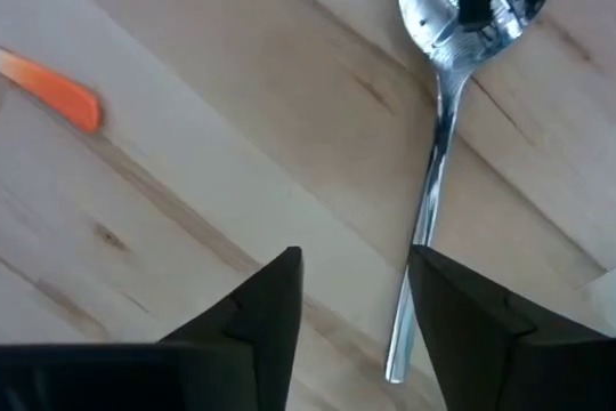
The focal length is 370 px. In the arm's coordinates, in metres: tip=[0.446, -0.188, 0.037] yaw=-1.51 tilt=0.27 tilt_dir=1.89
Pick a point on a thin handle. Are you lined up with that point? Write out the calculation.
Thin handle: at (63, 95)
Going straight down, the gripper lands at: (382, 211)
Offset right in the picture ~ -0.130 m
Offset up in the picture ~ 0.040 m
Picture right, in the arm's axes = (cos(yaw), sin(yaw)) = (cos(-1.51), sin(-1.51)) = (0.061, -0.998)
Picture up, in the arm's axes = (-sin(yaw), cos(yaw)) = (0.998, 0.061)
Move = offset right * picture right + offset up * picture up = -0.130 * (0.061, -0.998) + 0.040 * (0.998, 0.061) = (0.032, 0.132) m
New position = tip + move = (0.446, -0.188) + (0.032, 0.132) = (0.478, -0.056) m
Distance to move = sqrt(0.032**2 + 0.132**2) = 0.136 m
Lined up (within 0.02 m)? 0.136 >= 0.02, so no
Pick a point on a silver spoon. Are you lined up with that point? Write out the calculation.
Silver spoon: at (459, 41)
Going straight down, the gripper lands at: (382, 211)
Offset right in the picture ~ 0.020 m
Offset up in the picture ~ 0.061 m
Picture right, in the arm's axes = (cos(yaw), sin(yaw)) = (cos(-1.51), sin(-1.51)) = (0.061, -0.998)
Picture up, in the arm's axes = (-sin(yaw), cos(yaw)) = (0.998, 0.061)
Move = offset right * picture right + offset up * picture up = 0.020 * (0.061, -0.998) + 0.061 * (0.998, 0.061) = (0.062, -0.016) m
New position = tip + move = (0.446, -0.188) + (0.062, -0.016) = (0.508, -0.204) m
Distance to move = sqrt(0.062**2 + (-0.016)**2) = 0.064 m
Lined up (within 0.02 m)? 0.064 >= 0.02, so no
